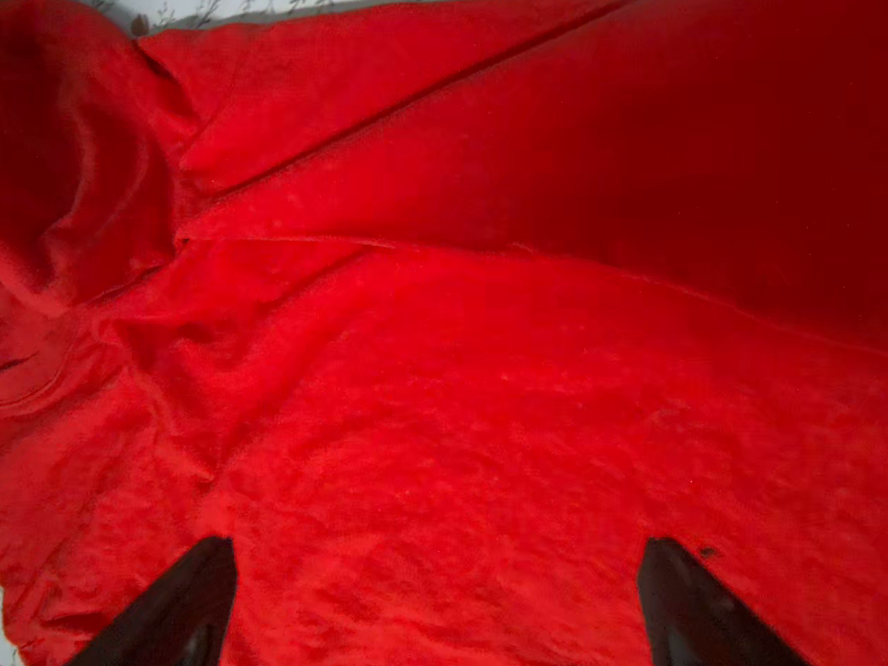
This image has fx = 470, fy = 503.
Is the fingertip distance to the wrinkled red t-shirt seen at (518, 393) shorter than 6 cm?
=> nope
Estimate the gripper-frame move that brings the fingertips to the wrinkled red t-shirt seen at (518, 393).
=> right 3.2 cm; down 2.7 cm; forward 8.5 cm
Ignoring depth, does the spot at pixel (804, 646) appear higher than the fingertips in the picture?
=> nope
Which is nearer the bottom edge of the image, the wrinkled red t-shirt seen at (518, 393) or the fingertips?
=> the fingertips
